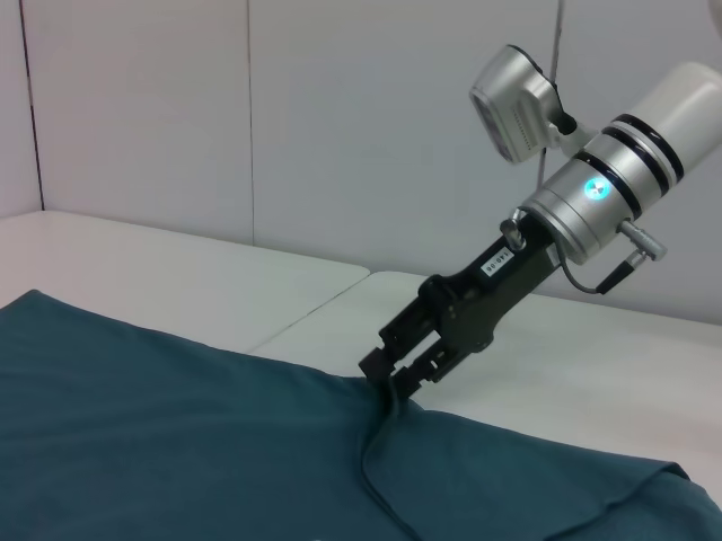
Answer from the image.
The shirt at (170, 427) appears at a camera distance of 50.1 centimetres.
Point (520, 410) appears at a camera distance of 54.6 centimetres.
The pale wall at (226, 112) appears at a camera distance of 94.3 centimetres.
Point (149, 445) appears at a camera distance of 47.8 centimetres.
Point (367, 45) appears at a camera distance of 83.4 centimetres.
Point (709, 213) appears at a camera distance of 73.0 centimetres.
